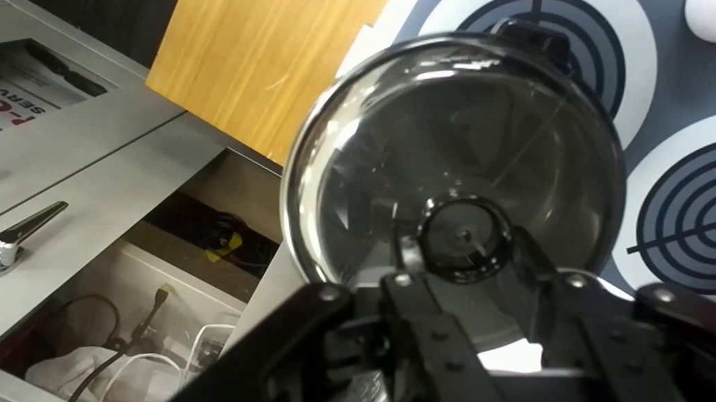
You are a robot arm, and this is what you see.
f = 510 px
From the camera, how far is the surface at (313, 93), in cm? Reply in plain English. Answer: From the viewpoint of this photo, the surface at (313, 93) is 76.4cm away.
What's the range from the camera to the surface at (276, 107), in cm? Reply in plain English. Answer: Relative to the camera, the surface at (276, 107) sits at a depth of 78.1cm.
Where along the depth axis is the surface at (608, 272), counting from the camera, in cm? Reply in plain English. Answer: The camera is separated from the surface at (608, 272) by 27.0cm.
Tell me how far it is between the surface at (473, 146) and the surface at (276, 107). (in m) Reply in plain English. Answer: A string stretched from the surface at (473, 146) to the surface at (276, 107) would measure 0.654m.
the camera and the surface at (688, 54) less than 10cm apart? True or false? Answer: False
